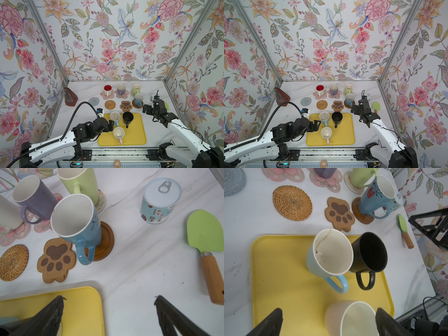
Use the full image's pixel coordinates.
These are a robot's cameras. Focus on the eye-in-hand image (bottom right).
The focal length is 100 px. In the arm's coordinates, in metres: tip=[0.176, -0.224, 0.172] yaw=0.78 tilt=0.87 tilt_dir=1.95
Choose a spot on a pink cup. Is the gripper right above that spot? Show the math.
Pink cup: pixel (355, 322)
Spot straight below the gripper: (298, 302)
Offset right in the picture: about 0.116 m
Offset up in the picture: about -0.040 m
Picture right, in the arm's axes = (cos(yaw), sin(yaw)) = (cos(0.78), sin(0.78)) = (0.711, 0.703)
Picture up, in the arm's axes = (-sin(yaw), cos(yaw)) = (-0.703, 0.711)
Move = offset right * picture right + offset up * picture up = 0.116 * (0.711, 0.703) + (-0.040) * (-0.703, 0.711) = (0.111, 0.053) m
New position = tip + move = (0.176, -0.224) + (0.111, 0.053) = (0.287, -0.171) m
Length of the move = sqrt(0.111^2 + 0.053^2) = 0.123 m
Lined up (within 0.02 m)? 0.123 >= 0.02, so no
